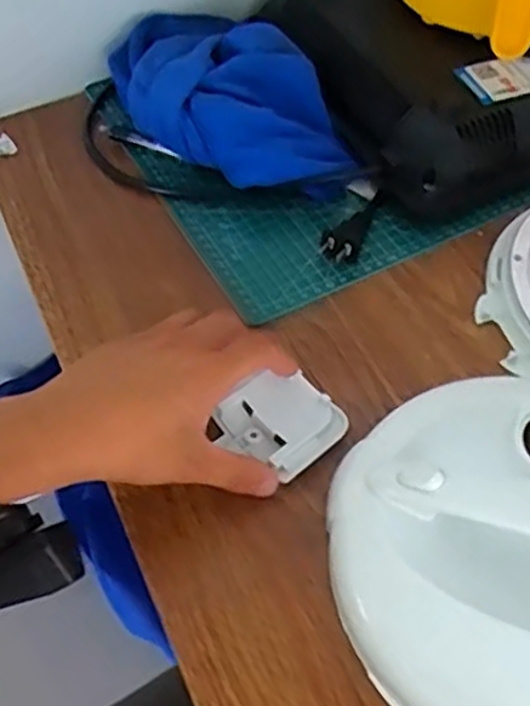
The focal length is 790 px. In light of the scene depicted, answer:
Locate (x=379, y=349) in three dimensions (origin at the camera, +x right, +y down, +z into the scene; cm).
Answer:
(7.2, -0.3, 49.7)

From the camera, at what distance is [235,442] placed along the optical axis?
0.457 metres

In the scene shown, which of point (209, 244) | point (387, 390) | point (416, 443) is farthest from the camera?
point (209, 244)

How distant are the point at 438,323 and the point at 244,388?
5.43 inches

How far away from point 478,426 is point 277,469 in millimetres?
113

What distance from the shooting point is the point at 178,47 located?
59.2 cm

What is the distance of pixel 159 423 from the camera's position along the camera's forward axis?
0.384 m

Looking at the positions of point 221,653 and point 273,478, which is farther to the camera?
point 273,478

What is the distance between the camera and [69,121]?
0.644 metres

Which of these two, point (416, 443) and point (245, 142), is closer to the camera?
point (416, 443)

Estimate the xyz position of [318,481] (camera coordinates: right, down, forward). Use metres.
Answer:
(0.030, 0.072, 0.444)

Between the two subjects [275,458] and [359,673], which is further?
[275,458]

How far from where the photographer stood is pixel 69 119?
64.7cm

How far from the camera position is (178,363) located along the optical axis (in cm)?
40.2

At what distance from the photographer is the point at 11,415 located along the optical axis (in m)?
0.366

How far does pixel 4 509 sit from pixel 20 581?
3.6 centimetres

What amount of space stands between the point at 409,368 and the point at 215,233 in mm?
173

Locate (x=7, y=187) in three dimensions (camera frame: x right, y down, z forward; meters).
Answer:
(-0.196, -0.127, 0.599)

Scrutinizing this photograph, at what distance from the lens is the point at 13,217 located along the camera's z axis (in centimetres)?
57.0

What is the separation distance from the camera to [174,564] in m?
0.420

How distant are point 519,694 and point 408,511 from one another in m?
0.097

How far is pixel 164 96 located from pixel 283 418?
0.862 feet

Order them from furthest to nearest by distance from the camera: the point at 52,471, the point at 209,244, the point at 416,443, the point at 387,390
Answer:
1. the point at 209,244
2. the point at 387,390
3. the point at 416,443
4. the point at 52,471
